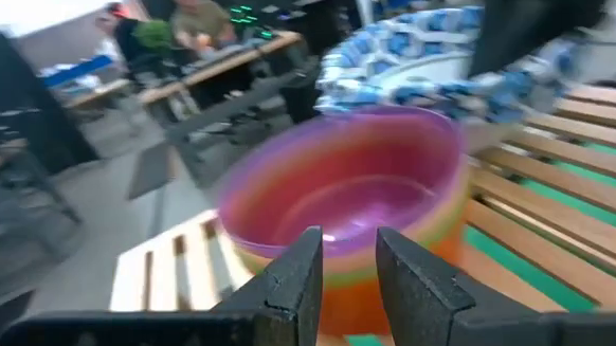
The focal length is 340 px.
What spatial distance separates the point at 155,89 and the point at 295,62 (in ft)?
3.559

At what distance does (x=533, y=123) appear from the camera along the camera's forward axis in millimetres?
251

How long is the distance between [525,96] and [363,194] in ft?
0.395

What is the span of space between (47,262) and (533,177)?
3.066 m

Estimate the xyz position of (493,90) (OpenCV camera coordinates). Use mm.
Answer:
(114, -51, 208)

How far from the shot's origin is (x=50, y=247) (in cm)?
245.4

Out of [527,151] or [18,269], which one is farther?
[18,269]

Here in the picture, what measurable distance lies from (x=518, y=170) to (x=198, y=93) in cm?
280.3

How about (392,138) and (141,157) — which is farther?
(141,157)

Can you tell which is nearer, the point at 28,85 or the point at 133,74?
the point at 133,74

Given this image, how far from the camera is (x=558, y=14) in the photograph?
7.48 inches

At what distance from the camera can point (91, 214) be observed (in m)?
2.975

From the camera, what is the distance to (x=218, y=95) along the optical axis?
2843mm

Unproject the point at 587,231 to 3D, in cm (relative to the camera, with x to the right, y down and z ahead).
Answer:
(13.8, 2.9, 16.2)

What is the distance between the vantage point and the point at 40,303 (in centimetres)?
204.9

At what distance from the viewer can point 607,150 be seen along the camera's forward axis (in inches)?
8.22

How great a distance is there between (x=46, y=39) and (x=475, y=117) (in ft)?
16.509

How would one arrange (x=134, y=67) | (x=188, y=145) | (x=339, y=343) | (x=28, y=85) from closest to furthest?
(x=339, y=343) → (x=134, y=67) → (x=188, y=145) → (x=28, y=85)

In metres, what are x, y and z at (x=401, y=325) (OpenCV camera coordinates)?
(0.023, 0.037, 0.081)

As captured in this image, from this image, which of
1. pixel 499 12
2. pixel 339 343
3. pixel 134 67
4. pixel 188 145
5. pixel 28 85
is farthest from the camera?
pixel 28 85

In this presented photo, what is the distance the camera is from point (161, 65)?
2.427 meters

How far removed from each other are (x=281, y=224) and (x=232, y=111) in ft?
8.314

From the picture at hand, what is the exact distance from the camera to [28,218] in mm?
2351
